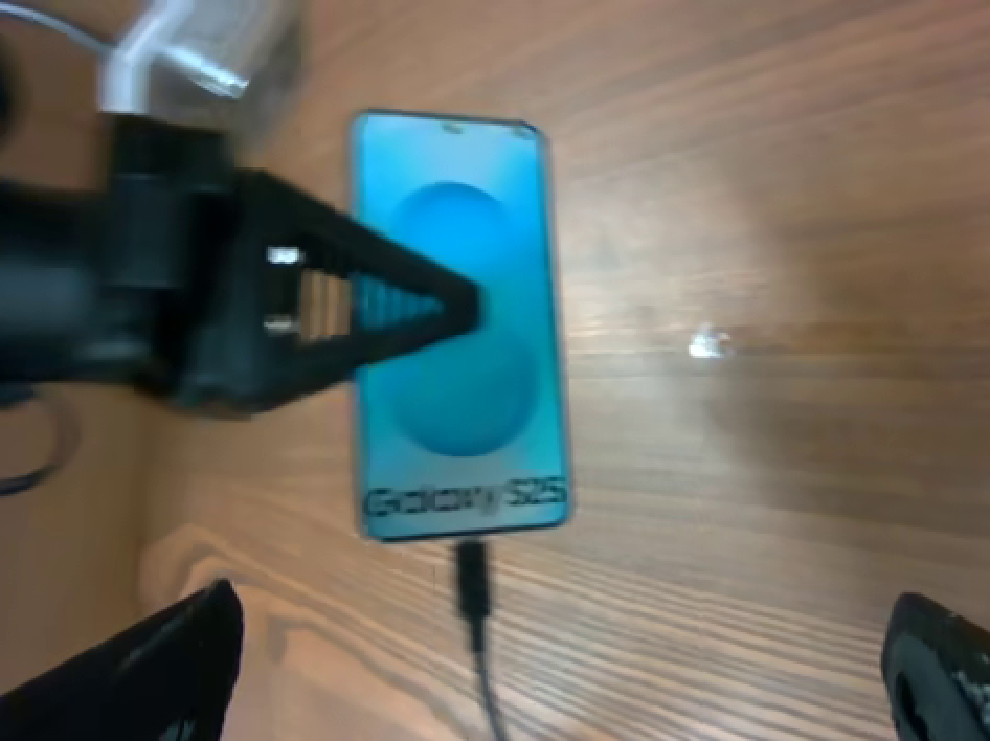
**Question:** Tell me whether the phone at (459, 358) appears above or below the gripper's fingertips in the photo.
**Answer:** Above

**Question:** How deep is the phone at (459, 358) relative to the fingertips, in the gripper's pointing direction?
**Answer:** 138 mm

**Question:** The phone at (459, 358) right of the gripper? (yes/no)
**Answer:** No

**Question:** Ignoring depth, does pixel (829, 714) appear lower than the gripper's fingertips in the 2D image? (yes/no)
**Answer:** Yes

